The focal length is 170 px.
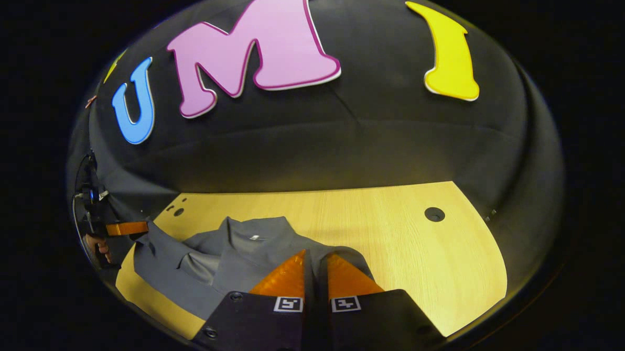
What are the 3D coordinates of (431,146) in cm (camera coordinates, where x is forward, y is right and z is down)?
(32.8, 29.0, -8.2)

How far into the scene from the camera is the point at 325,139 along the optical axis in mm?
349

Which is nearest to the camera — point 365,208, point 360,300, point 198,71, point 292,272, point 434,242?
point 360,300

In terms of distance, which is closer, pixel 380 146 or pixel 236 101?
pixel 236 101

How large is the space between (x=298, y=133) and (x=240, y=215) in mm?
312

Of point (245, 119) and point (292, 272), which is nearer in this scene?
point (292, 272)

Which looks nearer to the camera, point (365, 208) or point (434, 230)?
point (434, 230)

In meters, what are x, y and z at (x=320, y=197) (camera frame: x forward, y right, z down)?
(0.469, 0.022, 0.071)

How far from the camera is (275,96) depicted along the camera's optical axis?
282 mm

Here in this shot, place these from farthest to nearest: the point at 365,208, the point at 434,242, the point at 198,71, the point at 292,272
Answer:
the point at 365,208 → the point at 434,242 → the point at 198,71 → the point at 292,272

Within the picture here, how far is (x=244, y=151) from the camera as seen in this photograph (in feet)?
1.238

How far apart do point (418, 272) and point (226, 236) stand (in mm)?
444

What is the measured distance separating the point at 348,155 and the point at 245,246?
33.8 centimetres

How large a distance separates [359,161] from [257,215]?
12.48 inches

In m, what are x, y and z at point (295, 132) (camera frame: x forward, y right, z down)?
(0.345, -0.036, -0.103)

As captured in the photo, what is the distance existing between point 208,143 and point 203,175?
16.8cm

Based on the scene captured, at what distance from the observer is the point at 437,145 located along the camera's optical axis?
0.324 metres

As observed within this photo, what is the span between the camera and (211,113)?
292 millimetres

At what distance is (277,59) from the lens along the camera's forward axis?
218 mm

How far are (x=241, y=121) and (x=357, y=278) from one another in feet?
1.158

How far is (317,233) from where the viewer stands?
14.11 inches

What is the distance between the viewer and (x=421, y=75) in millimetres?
211

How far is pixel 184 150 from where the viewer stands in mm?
375
